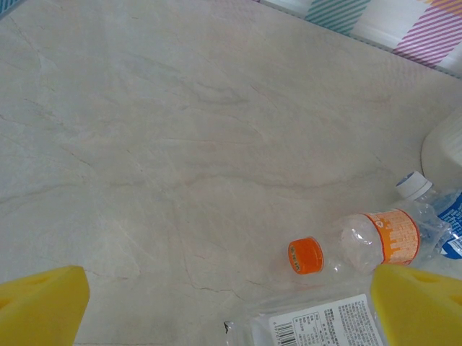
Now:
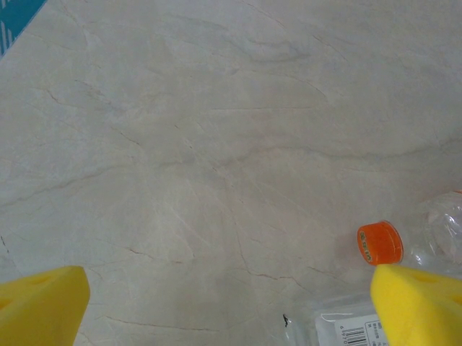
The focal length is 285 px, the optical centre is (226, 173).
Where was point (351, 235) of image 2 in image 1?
[281, 251]
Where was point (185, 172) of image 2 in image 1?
[135, 193]
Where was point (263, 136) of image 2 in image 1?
[208, 165]
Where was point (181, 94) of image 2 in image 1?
[134, 123]
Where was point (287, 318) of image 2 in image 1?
[227, 325]
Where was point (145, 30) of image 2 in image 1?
[102, 62]
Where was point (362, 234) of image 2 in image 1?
[291, 248]
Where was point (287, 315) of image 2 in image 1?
[228, 321]
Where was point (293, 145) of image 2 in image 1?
[234, 174]
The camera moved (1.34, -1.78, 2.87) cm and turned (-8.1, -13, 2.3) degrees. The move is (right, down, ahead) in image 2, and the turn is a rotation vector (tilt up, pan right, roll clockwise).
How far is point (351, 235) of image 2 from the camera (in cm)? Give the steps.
In image 1: (281, 251)
Lens distortion: small
Without the rotation = (281, 251) rotated by (8.1, 13, -2.3) degrees = (352, 209)
Parallax in y = 209 - 235 = -26 px
Pixels from centre = 209 - 173 = 36 px
Depth = (focal length * move down - pixels from centre * move ahead) / parallax = (285 * (-1.78) - 36 * 2.87) / (-26) = (-507.3 - 103.32) / (-26) = -610.62 / (-26) = 23.5 cm
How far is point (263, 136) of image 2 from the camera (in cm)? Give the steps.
In image 1: (208, 165)
Lens distortion: small
Without the rotation = (208, 165) rotated by (8.1, 13, -2.3) degrees = (272, 123)
Parallax in y = 123 - 136 = -13 px
Pixels from centre = 123 - 173 = -50 px
Depth = (focal length * move down - pixels from centre * move ahead) / parallax = (285 * (-1.78) - (-50) * 2.87) / (-13) = (-507.3 - (-143.5)) / (-13) = -363.8 / (-13) = 28.0 cm
